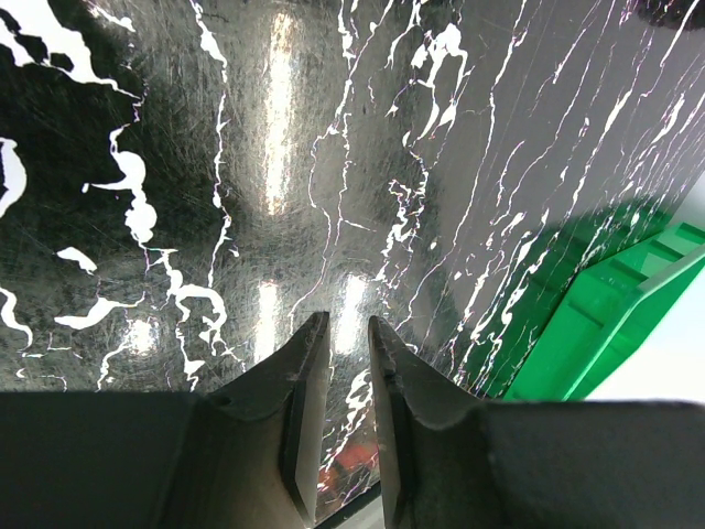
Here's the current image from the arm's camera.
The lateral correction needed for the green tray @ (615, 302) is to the right.
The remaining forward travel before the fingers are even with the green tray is 0.163 m.
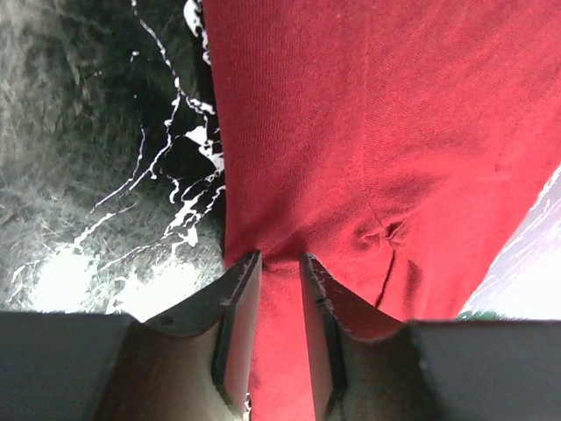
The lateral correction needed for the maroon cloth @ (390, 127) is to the right.
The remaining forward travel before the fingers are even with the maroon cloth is 0.037 m.
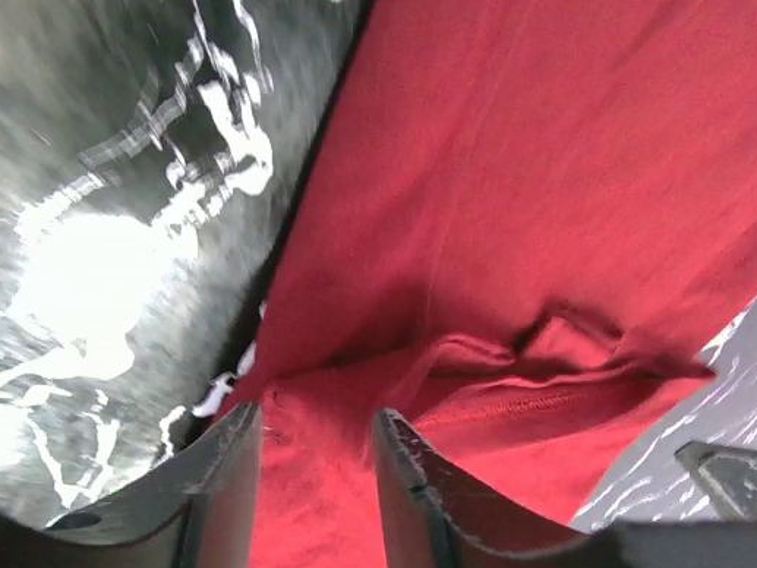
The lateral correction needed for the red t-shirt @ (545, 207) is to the right.
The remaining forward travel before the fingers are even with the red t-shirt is 0.086 m.
